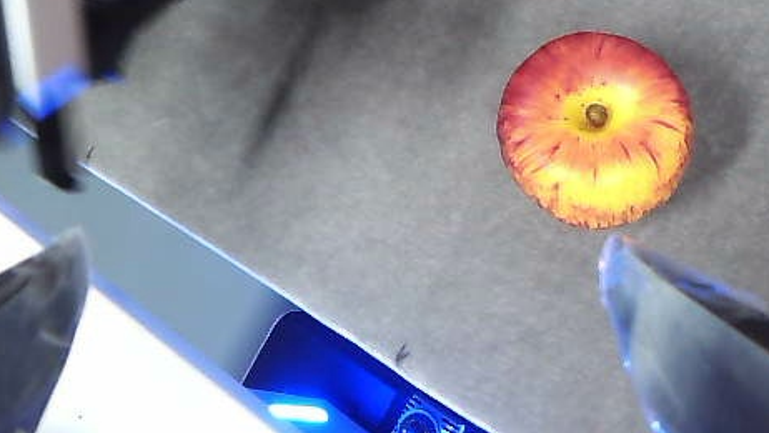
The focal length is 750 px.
Should the end effector go left or right so it's aligned with the apple at (595,119)?
=> right
Approach-axis distance from fingertips to the apple at (595,119), please. Measure in cm. Leave out the unit.
=> 13.4
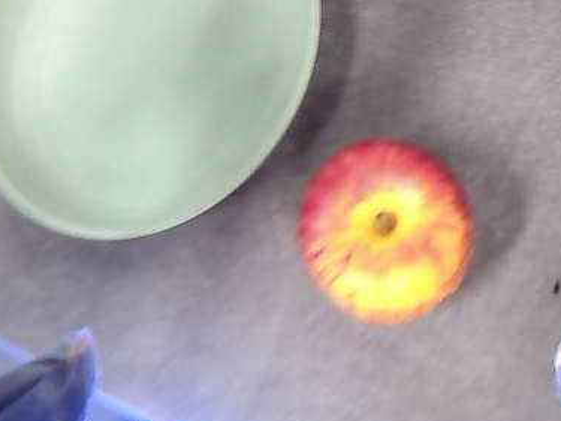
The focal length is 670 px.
Should the end effector go left or right so it's aligned with the green plate at (145,48)?
=> left
Approach-axis distance from fingertips to the apple at (388,231), please. Measure in cm. Leave out the unit.
=> 11.9
